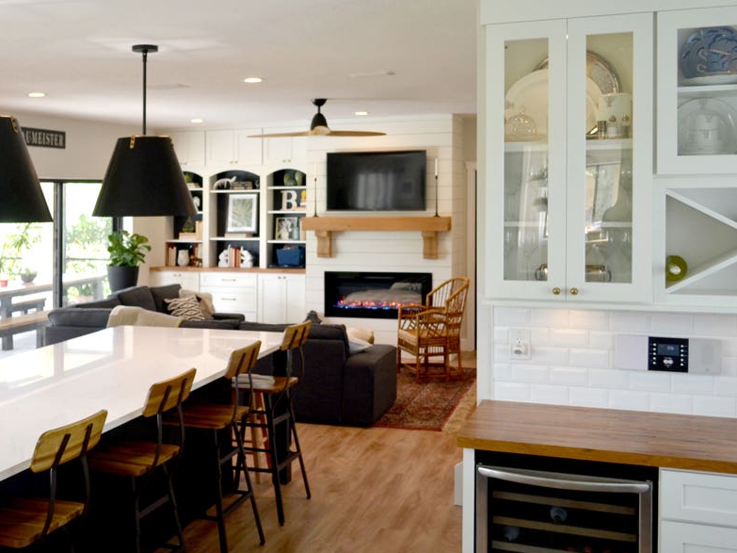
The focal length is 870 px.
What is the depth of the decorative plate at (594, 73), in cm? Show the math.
Endpoints: (537, 62), (621, 90)
Actual size ~ 32.5 cm
Size in the image = sqrt((621 - 537)**2 + (90 - 62)**2) = 89 px
Depth = focal length * actual size / size in the image = 870 * 32.5 / 89 = 317.7 cm
